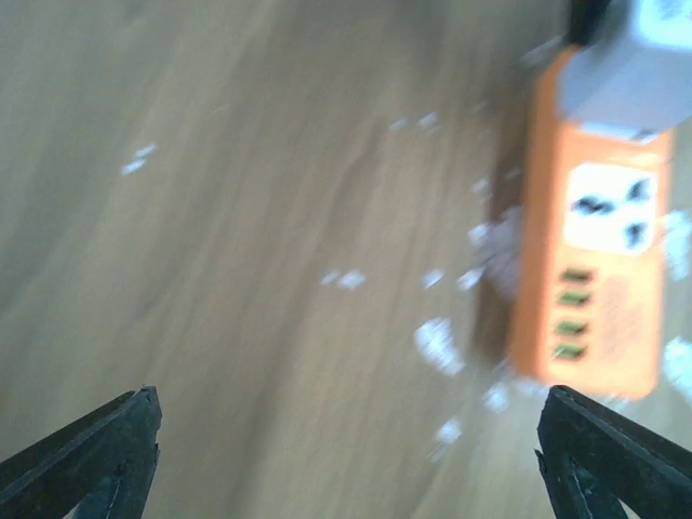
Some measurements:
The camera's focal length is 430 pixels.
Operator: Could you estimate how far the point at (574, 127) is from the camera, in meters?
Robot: 0.185 m
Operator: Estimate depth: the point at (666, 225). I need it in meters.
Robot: 0.211 m
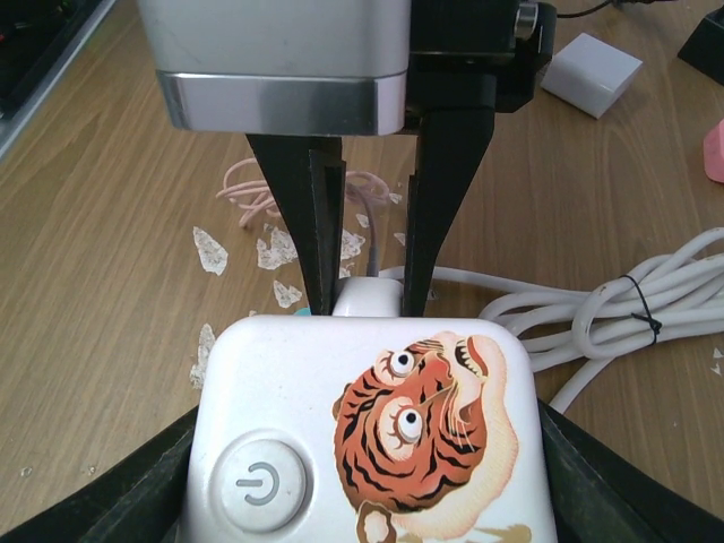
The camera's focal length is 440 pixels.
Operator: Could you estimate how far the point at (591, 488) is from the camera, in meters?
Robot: 0.061 m
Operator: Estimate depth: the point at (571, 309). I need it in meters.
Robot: 0.228 m
